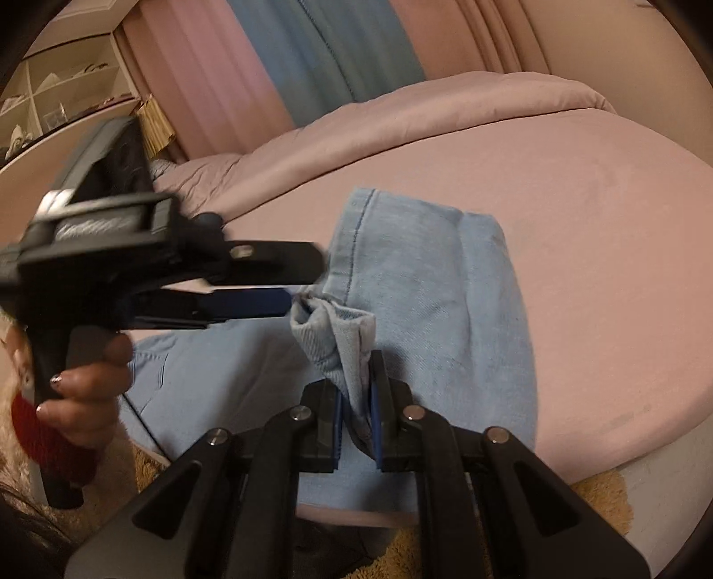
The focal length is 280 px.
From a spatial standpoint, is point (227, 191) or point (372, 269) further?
point (227, 191)

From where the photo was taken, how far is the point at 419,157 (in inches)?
17.89

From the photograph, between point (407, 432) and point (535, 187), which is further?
point (535, 187)

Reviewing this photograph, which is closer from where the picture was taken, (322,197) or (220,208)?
(322,197)

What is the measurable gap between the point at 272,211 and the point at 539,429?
24.79 inches

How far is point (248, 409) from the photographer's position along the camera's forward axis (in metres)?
0.181

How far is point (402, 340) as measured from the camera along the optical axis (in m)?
0.123

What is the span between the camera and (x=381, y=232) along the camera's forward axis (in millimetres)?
147

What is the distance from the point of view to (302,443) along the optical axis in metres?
0.069

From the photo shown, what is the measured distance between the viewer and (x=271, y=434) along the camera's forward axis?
0.218ft

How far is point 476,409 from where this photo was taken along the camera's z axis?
117 millimetres

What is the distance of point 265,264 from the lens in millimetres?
84

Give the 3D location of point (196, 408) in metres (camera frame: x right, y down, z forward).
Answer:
(-0.152, 0.110, 0.207)

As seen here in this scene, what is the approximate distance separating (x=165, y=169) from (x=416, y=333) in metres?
1.721

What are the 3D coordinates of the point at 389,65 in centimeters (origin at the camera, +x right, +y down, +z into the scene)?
(14.7, -106.2, 94.9)

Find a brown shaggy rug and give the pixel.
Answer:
(597, 503)

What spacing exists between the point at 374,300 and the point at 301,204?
454 millimetres

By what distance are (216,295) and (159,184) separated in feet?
4.128
